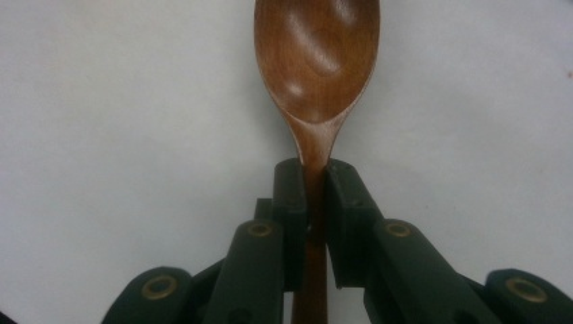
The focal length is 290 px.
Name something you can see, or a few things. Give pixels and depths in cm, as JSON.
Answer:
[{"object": "wooden spoon", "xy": [318, 61], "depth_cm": 8.3}]

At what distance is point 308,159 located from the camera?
83 millimetres

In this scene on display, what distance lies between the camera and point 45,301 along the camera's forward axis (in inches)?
4.79

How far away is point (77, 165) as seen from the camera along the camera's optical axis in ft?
0.404

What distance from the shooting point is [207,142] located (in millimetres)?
124

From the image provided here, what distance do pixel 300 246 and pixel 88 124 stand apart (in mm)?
109

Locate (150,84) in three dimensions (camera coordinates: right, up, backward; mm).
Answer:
(-58, 33, -124)

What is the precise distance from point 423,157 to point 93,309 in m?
0.153

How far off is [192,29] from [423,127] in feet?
0.352

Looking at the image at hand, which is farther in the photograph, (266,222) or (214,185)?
(214,185)

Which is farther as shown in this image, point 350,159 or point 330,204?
point 350,159

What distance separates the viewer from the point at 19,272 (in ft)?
0.400

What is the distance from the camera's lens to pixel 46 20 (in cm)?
12.4

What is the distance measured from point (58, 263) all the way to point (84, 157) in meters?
0.046

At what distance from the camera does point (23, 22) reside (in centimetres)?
12.4

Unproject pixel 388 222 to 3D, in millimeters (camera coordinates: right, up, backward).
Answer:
(24, -14, -70)

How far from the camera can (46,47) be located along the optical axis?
0.124m

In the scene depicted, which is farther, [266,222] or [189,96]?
[189,96]
